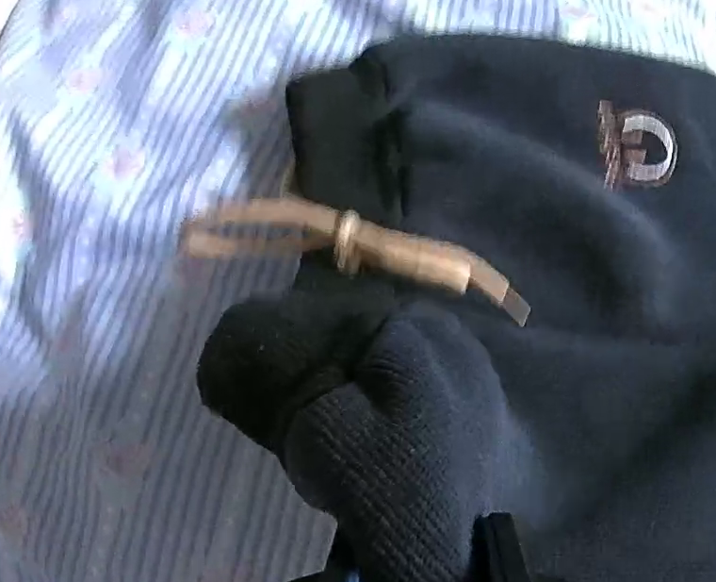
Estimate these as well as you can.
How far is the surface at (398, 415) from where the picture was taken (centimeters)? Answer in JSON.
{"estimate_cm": 10.8}

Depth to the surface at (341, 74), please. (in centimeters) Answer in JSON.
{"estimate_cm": 25.6}

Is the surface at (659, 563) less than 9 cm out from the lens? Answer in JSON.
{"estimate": false}

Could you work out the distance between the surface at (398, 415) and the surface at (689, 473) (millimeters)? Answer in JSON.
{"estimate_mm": 112}

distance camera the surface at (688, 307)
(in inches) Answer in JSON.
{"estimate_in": 8.3}

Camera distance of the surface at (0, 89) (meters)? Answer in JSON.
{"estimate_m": 0.263}

